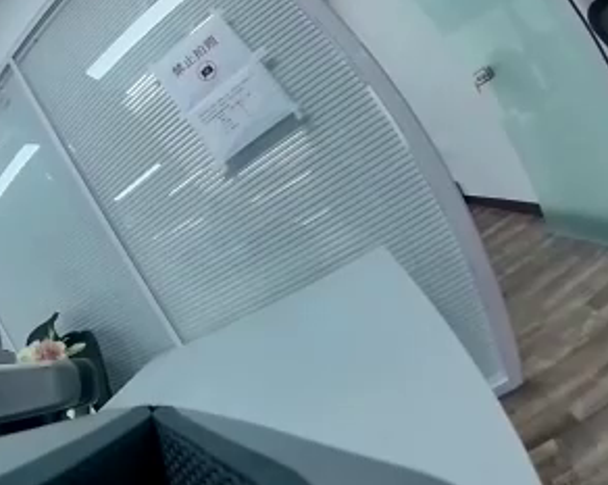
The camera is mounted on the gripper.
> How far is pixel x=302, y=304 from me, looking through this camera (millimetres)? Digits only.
956
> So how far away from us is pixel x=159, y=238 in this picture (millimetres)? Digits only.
1152
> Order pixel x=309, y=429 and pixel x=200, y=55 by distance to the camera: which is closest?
pixel x=309, y=429
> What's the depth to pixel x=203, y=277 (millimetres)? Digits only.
1176
